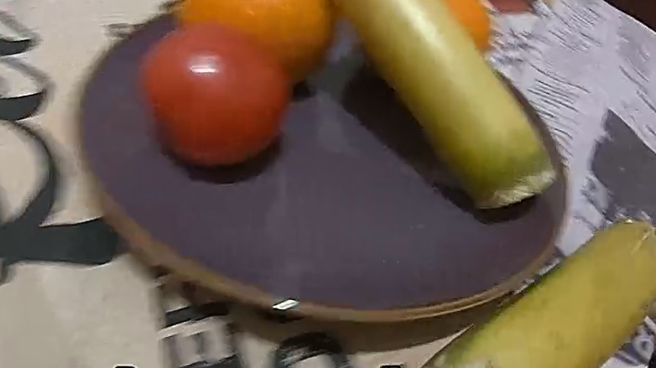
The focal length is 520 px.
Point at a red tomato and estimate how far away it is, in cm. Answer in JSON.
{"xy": [215, 90], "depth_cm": 15.4}
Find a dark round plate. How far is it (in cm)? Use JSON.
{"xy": [345, 223], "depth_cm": 17.4}
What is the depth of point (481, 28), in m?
0.198
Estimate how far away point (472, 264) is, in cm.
15.4
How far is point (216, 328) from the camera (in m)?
0.156
